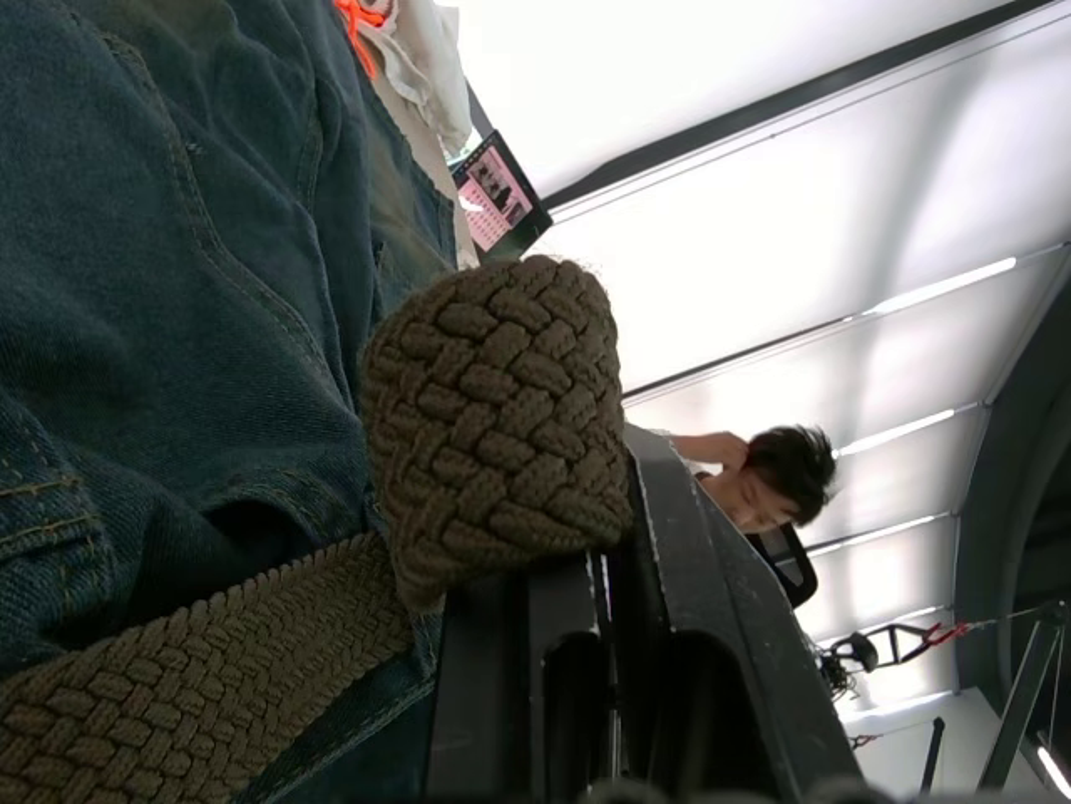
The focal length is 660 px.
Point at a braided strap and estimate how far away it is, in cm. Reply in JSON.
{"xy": [492, 411], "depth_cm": 6.7}
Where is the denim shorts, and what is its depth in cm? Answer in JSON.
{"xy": [198, 288], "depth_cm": 21.6}
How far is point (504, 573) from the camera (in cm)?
6.6
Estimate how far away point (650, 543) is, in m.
0.066
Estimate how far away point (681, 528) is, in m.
0.067
